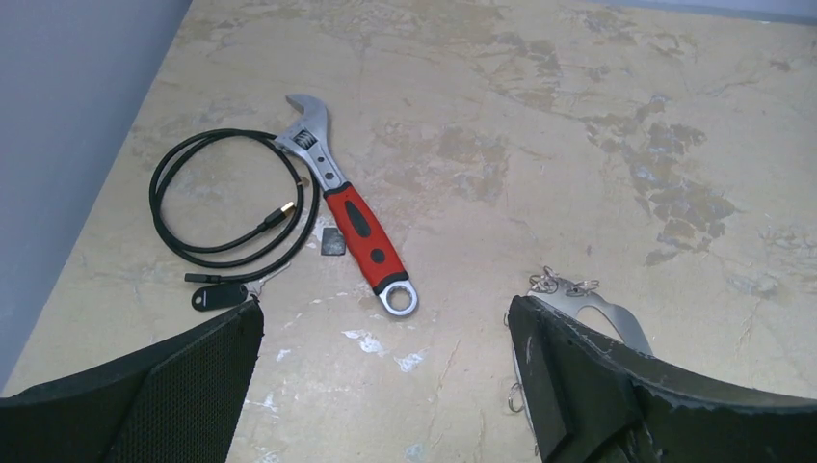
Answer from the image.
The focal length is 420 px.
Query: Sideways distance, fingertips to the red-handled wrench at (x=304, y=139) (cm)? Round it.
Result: It's 10 cm left.
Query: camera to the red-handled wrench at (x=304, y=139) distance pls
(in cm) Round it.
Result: It's roughly 41 cm from the lens.
